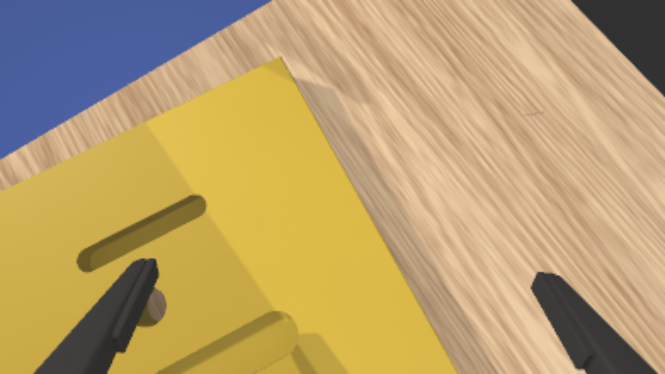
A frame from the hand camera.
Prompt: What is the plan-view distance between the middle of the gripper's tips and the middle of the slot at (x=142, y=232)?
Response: About 7.0 cm.

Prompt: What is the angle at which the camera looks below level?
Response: About 78 degrees.

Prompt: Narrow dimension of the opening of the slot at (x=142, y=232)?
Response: About 0.9 cm.

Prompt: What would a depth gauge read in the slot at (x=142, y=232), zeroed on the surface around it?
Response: About 0.8 cm.

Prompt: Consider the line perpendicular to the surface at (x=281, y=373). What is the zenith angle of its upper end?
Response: About 0 degrees.

